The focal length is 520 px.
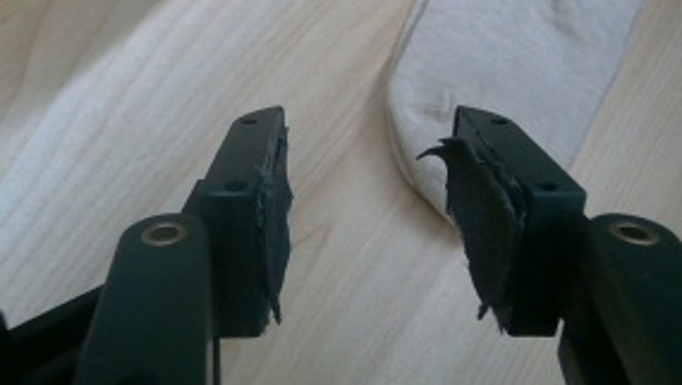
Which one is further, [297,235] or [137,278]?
[297,235]

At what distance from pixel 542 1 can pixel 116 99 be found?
180 mm

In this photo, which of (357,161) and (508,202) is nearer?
(508,202)

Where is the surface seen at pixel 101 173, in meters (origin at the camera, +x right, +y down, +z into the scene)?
(-0.081, -0.007, 0.173)

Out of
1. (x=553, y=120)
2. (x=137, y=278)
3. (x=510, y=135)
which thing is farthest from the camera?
(x=553, y=120)

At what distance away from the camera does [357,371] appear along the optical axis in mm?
175

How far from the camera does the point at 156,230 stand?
7.8 cm

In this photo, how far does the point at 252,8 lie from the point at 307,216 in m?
0.084

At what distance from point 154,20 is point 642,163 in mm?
201

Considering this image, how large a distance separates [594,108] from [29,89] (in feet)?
0.710

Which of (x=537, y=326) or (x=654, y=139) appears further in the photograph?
(x=654, y=139)

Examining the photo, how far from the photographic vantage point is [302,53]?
0.197 metres

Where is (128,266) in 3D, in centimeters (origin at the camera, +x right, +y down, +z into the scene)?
(-2.9, 1.0, 7.0)

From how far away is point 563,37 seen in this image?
0.220 m

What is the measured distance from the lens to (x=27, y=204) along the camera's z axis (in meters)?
0.167

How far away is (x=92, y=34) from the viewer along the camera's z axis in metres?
0.183

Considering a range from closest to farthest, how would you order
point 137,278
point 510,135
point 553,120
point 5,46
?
1. point 137,278
2. point 510,135
3. point 5,46
4. point 553,120

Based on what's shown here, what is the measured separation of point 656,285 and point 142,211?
0.496ft

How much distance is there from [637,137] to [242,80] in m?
0.163

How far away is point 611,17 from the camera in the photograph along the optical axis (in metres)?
0.227

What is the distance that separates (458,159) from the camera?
10.5 centimetres

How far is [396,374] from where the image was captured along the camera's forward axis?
17.7 centimetres

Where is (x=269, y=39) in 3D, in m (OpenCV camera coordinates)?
(-0.028, -0.059, 0.195)
